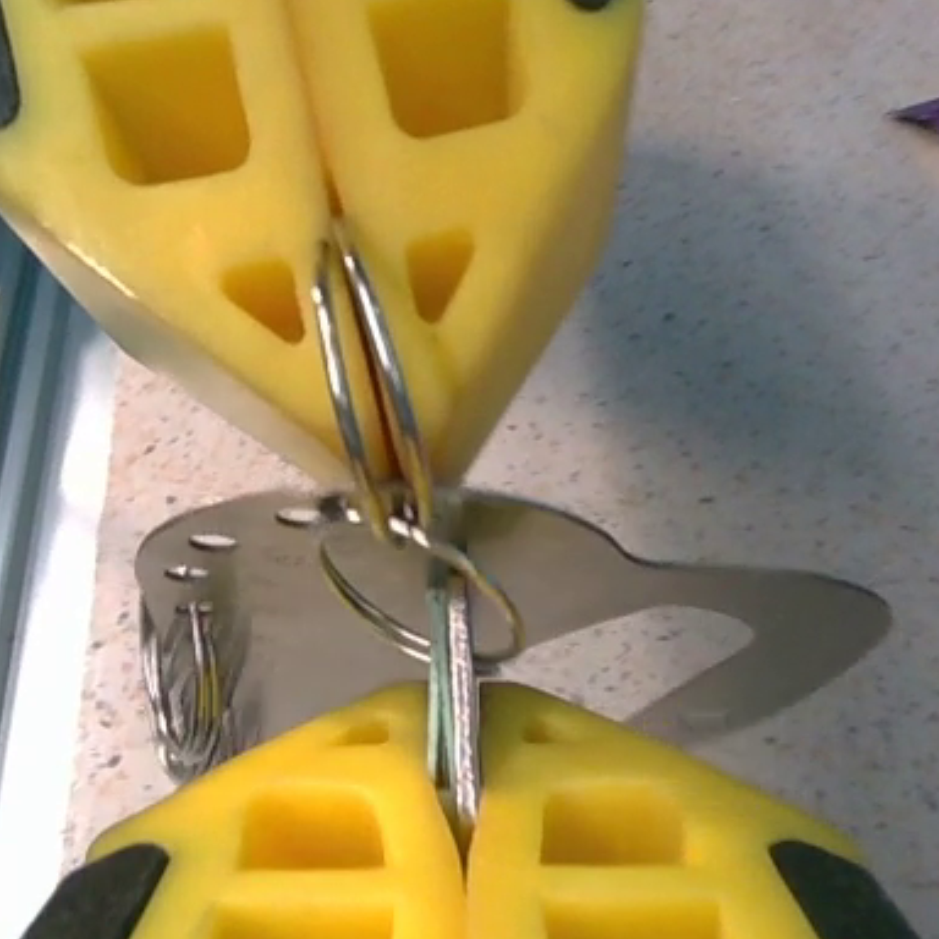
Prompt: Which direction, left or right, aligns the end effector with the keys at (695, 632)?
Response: right

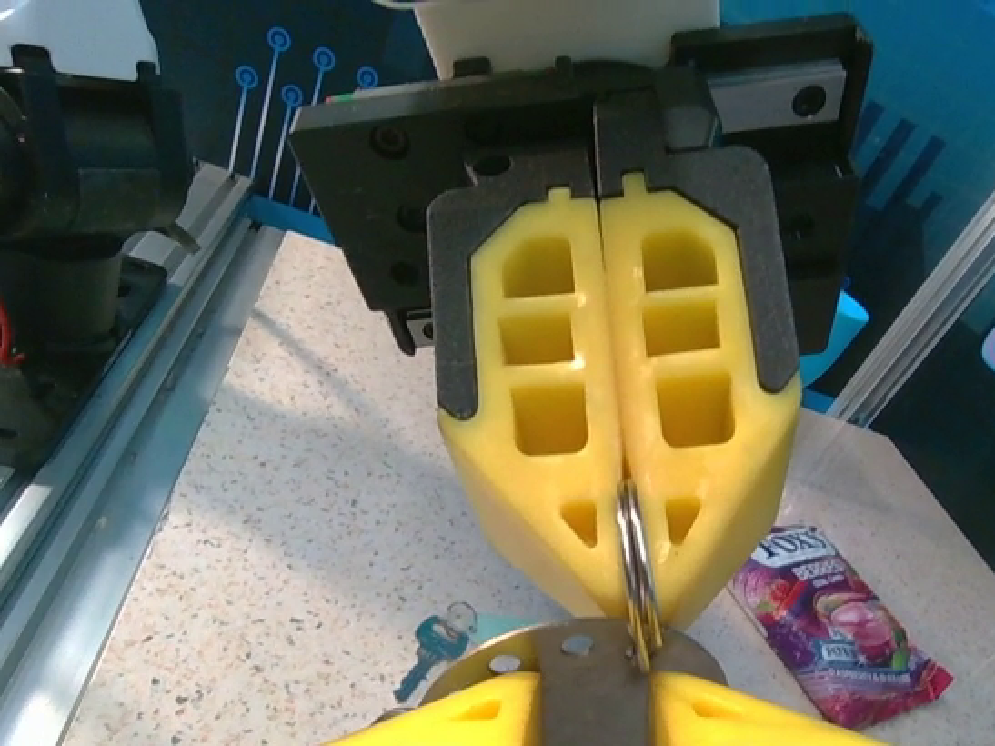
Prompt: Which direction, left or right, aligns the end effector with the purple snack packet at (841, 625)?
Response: right

